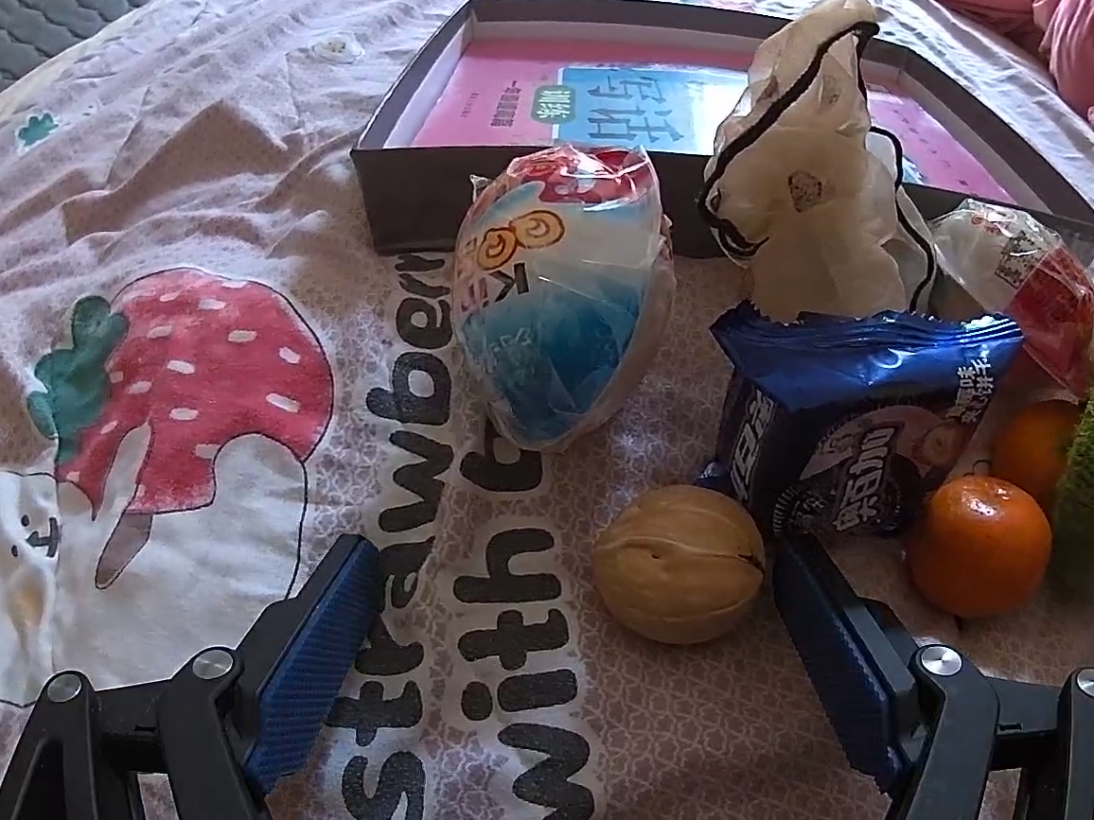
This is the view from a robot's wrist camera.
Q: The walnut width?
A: 0.033 meters
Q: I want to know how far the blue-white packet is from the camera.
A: 0.107 meters
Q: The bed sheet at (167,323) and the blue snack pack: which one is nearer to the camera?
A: the blue snack pack
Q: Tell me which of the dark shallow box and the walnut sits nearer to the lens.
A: the walnut
